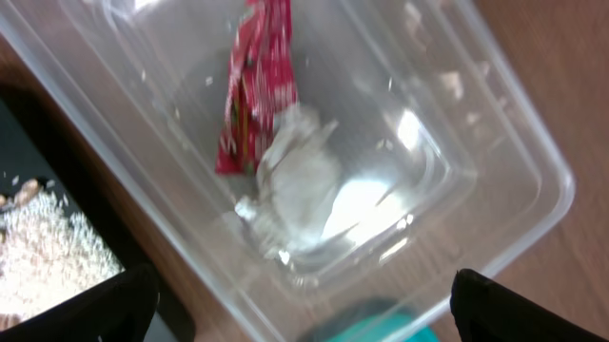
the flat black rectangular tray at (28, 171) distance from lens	24.2 cm
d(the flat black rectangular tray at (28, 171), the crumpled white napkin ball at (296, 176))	21.3 cm
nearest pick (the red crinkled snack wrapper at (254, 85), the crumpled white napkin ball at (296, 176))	the red crinkled snack wrapper
